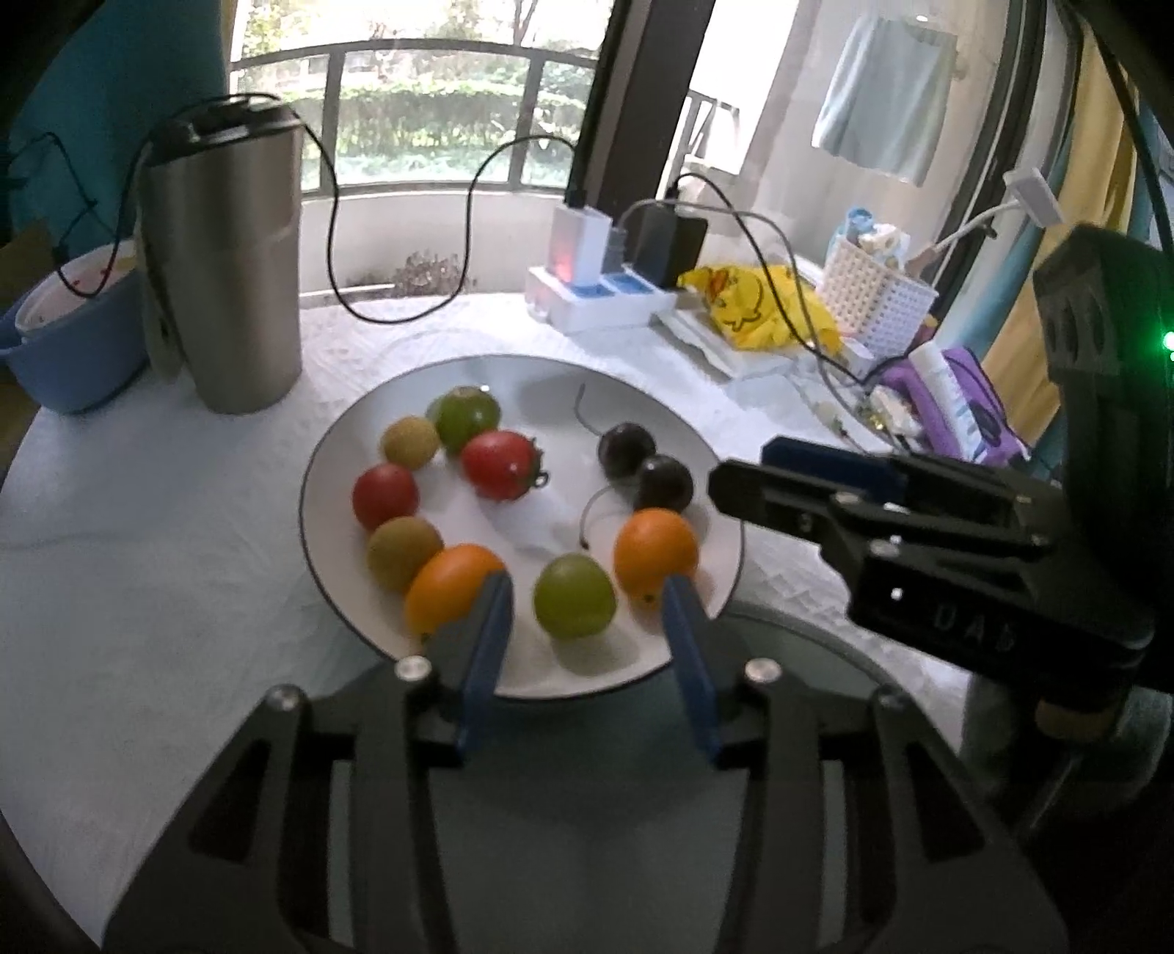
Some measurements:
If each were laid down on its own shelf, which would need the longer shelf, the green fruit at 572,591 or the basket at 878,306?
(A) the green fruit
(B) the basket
(B)

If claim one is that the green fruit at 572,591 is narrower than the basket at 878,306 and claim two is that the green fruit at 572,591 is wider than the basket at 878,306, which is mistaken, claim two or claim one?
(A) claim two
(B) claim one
(A)

